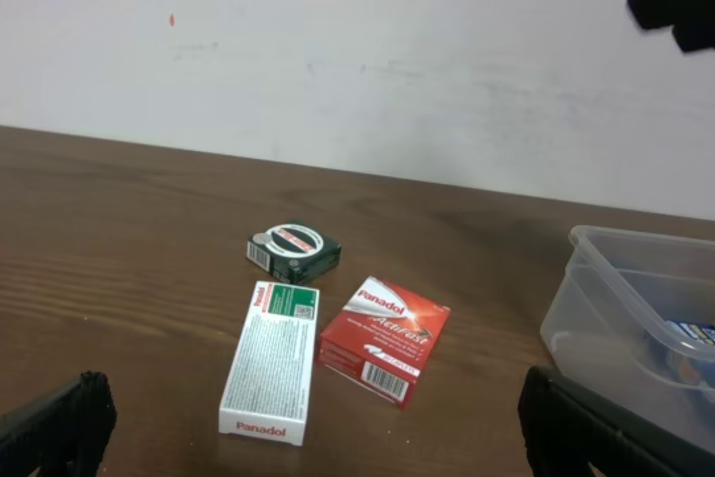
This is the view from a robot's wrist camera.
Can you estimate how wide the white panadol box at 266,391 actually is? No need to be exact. The white panadol box at 266,391: about 5 cm.
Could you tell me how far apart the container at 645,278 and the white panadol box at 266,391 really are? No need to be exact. Around 31 cm.
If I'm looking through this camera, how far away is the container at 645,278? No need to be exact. Around 34 cm.
